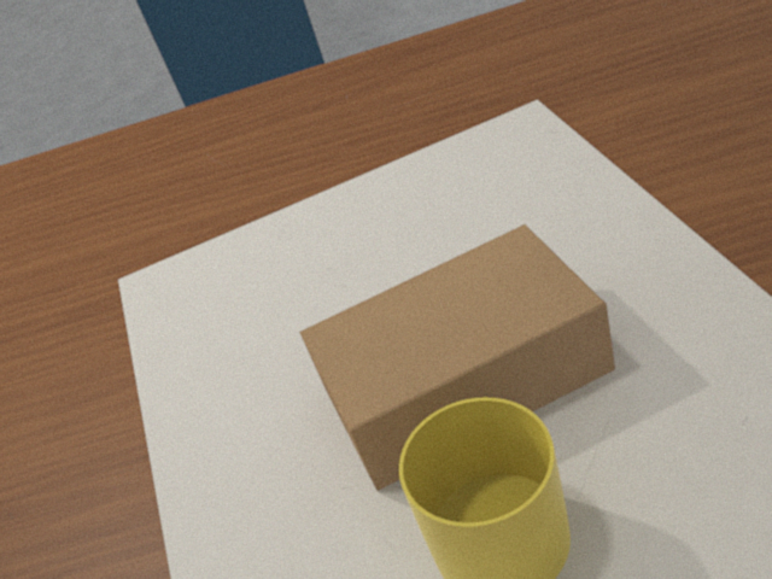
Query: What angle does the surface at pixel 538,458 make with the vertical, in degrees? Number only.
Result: 1
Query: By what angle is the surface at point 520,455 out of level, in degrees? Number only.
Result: 89
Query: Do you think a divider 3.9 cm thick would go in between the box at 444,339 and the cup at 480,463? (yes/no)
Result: no
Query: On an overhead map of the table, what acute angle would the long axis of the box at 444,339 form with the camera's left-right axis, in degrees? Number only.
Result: 22
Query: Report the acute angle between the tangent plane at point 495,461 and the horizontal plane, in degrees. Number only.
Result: 89
